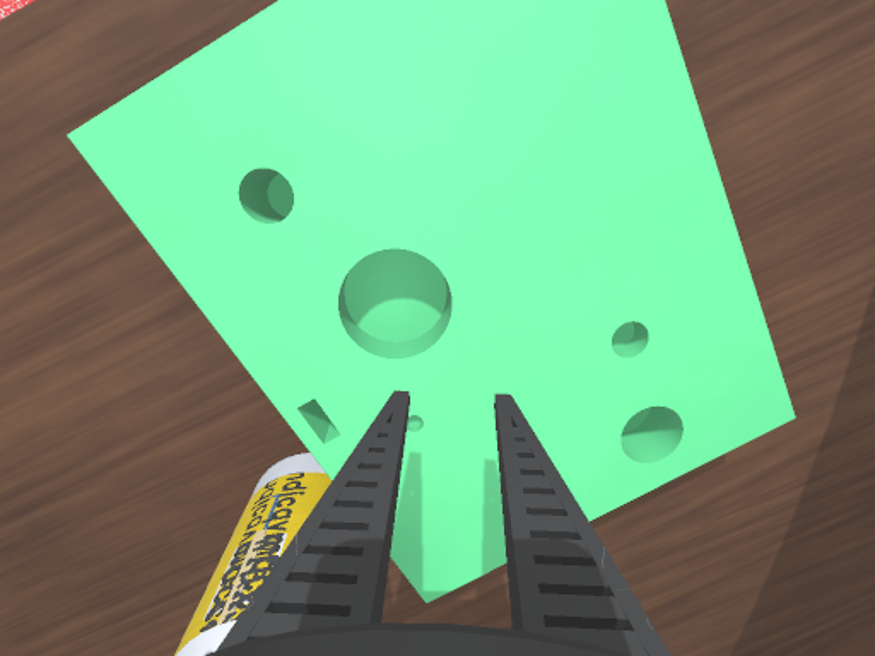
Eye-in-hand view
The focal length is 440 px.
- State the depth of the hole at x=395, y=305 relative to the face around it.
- 18 mm
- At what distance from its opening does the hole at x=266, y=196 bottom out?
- 31 mm
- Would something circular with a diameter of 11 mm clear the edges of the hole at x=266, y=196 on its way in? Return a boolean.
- True
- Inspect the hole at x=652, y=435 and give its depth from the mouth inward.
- 23 mm
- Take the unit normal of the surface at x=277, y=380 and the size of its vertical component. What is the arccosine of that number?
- 0°
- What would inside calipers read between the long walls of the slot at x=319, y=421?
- 7 mm
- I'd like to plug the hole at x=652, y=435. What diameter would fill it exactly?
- 25 mm
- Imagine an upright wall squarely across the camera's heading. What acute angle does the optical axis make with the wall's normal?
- 72°
